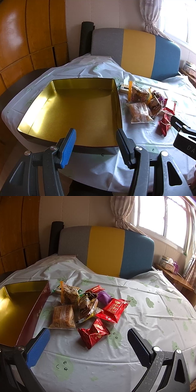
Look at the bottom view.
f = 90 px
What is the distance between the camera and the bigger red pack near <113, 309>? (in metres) 0.261 metres
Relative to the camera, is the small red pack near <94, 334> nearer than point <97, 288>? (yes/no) yes
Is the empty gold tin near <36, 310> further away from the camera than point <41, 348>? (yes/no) yes
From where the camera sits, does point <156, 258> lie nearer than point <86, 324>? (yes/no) no
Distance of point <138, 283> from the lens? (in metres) 0.495 metres
